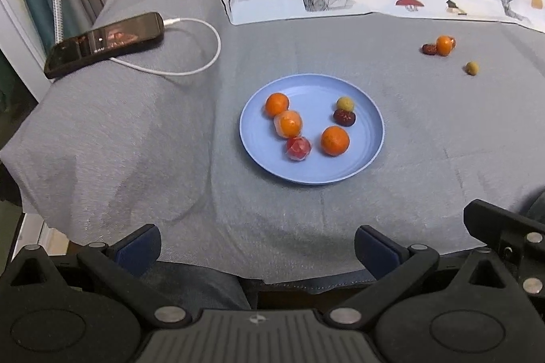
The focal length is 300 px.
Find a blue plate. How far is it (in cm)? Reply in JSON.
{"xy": [346, 173], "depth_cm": 36.7}
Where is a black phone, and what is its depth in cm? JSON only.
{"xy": [108, 42], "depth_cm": 31.6}
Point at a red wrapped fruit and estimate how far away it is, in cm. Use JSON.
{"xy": [299, 149], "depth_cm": 37.4}
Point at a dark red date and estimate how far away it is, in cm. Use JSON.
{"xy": [345, 117], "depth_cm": 40.4}
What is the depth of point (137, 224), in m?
0.248
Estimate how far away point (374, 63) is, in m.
0.497
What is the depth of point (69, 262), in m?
0.083
